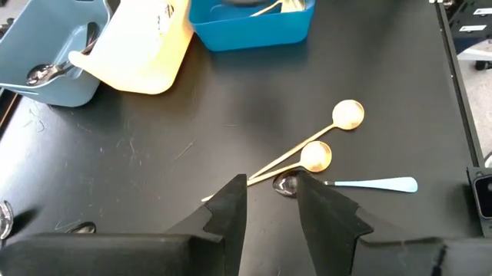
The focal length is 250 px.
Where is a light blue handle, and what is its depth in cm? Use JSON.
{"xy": [402, 184], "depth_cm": 29.0}
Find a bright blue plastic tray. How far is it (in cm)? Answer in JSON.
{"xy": [229, 31], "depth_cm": 37.3}
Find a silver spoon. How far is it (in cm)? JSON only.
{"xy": [43, 72], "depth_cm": 42.4}
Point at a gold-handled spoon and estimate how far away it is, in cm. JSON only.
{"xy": [315, 161], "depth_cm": 30.6}
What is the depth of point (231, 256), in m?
0.067
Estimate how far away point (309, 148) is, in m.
0.317
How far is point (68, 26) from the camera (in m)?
0.472
